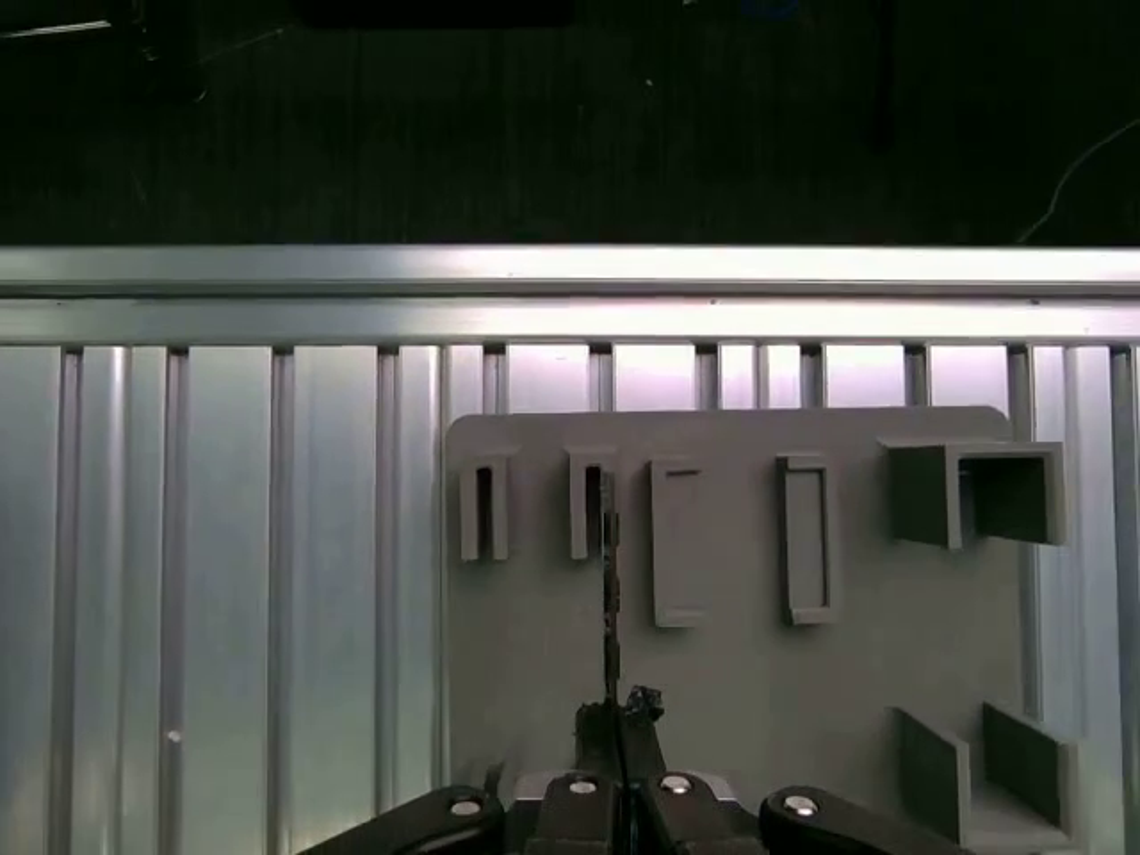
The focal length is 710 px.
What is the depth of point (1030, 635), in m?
0.262
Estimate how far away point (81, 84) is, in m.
1.077
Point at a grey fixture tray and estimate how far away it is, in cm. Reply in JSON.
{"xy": [822, 604], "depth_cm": 24.5}
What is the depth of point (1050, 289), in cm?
26.7
